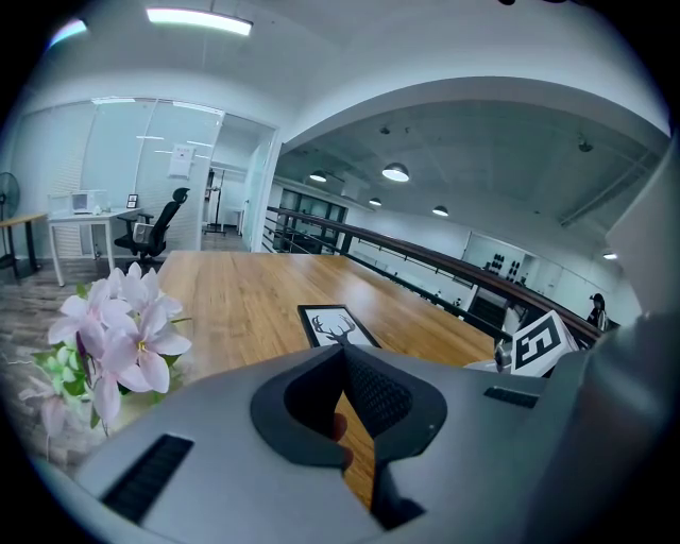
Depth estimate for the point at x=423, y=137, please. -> About 2.50 m.
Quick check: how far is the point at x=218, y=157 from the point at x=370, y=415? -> About 5.41 m.
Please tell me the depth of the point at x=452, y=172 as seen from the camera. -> About 3.23 m.
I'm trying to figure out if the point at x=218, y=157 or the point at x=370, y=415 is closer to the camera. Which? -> The point at x=370, y=415.
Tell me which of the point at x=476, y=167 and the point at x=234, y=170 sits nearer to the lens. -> The point at x=476, y=167.
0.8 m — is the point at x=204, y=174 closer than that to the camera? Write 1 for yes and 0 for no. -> 0
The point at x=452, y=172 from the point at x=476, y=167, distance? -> About 0.71 m.
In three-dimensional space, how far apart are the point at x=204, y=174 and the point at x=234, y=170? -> About 2.39 m.
